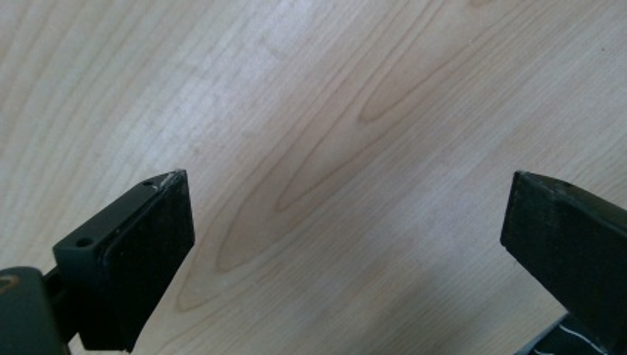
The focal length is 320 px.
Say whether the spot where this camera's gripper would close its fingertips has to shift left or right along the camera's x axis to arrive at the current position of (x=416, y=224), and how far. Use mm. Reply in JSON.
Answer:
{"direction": "right", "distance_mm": 34}

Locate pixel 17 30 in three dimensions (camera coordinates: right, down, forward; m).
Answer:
(-0.116, -0.058, 0.125)

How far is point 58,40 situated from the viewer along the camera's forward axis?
125mm

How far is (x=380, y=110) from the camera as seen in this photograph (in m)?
0.13

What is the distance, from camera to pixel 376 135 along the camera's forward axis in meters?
0.13

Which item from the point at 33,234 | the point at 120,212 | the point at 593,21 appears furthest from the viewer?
the point at 33,234

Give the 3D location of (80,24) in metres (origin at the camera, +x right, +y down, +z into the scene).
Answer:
(-0.090, -0.060, 0.124)

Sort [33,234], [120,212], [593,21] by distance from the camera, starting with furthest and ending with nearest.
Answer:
1. [33,234]
2. [593,21]
3. [120,212]

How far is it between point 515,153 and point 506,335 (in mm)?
84

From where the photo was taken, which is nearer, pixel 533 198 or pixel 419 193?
pixel 533 198

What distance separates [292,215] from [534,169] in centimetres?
10.2

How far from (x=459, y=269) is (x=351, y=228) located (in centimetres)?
5.1

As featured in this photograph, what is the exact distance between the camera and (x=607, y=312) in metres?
0.06

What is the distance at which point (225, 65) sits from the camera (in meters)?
0.12

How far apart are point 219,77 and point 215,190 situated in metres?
0.05

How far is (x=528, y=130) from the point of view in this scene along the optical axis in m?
0.13

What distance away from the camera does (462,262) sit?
0.14 meters

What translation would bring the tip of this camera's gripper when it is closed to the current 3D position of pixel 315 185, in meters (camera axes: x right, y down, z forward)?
(-0.009, -0.003, 0.021)

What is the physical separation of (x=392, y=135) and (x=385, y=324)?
86 mm

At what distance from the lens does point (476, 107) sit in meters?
0.13

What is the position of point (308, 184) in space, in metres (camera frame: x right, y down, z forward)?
(-0.002, 0.003, 0.133)

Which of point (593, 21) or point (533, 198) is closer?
point (533, 198)

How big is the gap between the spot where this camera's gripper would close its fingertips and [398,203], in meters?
0.03

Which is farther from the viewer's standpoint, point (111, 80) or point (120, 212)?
point (111, 80)

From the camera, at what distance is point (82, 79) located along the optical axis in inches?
5.02

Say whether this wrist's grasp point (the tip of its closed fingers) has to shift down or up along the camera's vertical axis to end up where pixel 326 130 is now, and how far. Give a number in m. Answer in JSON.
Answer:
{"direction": "up", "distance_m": 0.025}

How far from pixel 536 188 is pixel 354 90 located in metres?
0.07
